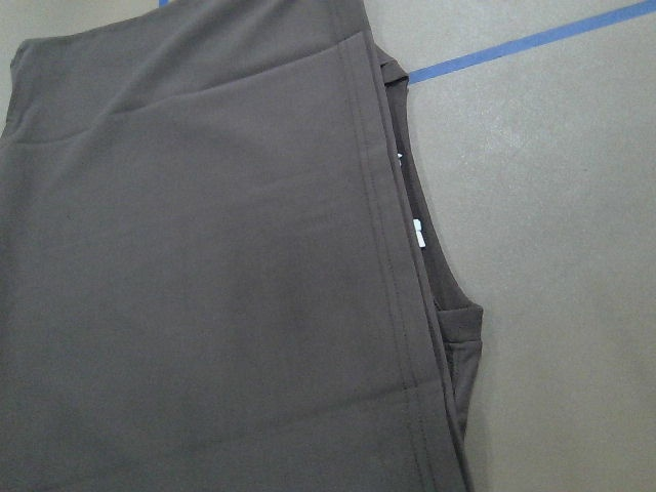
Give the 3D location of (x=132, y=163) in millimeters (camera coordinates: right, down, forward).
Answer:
(-157, -65, 378)

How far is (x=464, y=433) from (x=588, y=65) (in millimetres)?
237

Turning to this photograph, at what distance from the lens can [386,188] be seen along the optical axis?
0.307 meters

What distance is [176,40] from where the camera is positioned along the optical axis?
418 millimetres

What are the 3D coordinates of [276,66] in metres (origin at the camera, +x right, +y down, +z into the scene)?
(-0.042, -0.141, 0.374)

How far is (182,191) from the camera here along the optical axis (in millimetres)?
354

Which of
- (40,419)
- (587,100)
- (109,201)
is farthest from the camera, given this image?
(109,201)

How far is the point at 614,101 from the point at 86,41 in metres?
0.451

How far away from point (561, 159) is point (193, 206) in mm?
247

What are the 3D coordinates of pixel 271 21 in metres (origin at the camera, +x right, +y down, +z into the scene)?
(-0.048, -0.186, 0.394)

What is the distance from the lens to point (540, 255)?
266mm

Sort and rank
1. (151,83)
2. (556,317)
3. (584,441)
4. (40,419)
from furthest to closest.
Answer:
(151,83), (40,419), (556,317), (584,441)

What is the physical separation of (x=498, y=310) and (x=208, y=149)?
23.7cm

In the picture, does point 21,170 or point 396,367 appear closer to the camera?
point 396,367

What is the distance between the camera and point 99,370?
31.8 centimetres

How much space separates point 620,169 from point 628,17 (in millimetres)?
111

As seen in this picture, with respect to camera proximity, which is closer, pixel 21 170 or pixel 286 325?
pixel 286 325

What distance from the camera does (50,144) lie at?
16.23 inches

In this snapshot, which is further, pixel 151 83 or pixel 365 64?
pixel 151 83

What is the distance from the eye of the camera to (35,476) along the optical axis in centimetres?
30.4

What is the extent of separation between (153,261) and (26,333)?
0.111m

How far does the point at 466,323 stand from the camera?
0.858 ft

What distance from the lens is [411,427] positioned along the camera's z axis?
0.826 ft
